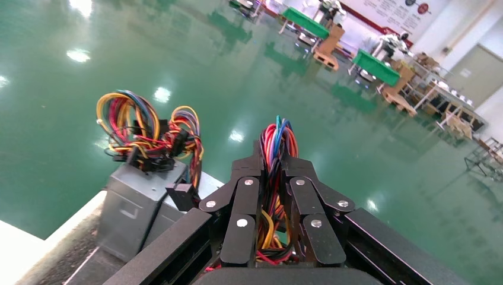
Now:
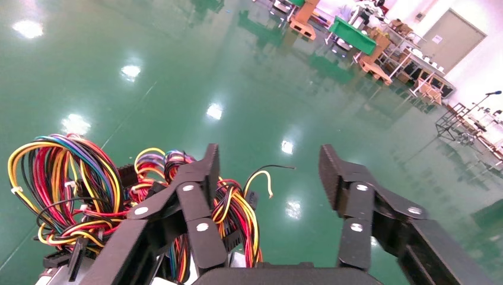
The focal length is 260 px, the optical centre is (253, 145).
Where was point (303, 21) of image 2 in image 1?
[327, 53]
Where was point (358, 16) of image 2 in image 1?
[382, 49]
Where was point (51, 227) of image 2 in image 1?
[117, 142]
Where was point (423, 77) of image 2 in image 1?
[451, 110]
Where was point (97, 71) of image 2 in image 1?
[136, 90]
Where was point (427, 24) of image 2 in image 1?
[455, 58]
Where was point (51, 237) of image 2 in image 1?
[117, 147]
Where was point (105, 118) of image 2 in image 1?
hidden
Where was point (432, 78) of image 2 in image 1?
[460, 111]
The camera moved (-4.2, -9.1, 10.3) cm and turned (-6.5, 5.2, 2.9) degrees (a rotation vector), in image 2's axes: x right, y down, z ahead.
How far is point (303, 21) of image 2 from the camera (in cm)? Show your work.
In image 1: (327, 53)
Lens distortion: small
With the camera's turn undone = (327, 53) rotated by (6.5, -5.2, -2.9) degrees = (299, 17)
Shift in x = 299 - 303 = -4 px, too small to triangulate
Estimated depth ~ 459.6 cm
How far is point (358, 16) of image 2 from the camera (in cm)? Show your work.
In image 1: (382, 49)
Lens distortion: small
With the camera's turn undone = (382, 49) rotated by (6.5, -5.2, -2.9) degrees = (354, 13)
Shift in x = 354 - 358 = -4 px, too small to triangulate
Estimated depth ~ 529.5 cm
